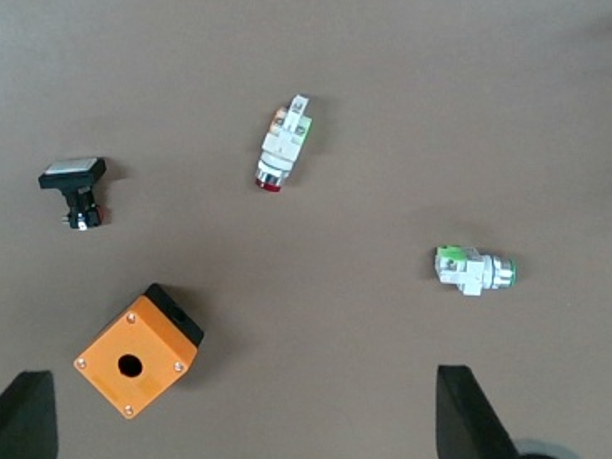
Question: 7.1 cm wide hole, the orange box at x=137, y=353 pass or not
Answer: No

